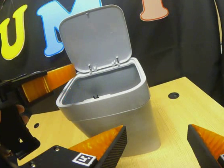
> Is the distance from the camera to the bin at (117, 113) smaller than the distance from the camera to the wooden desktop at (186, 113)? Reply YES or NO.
YES
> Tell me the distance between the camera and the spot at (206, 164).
61 mm
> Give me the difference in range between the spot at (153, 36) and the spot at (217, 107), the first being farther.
170 mm
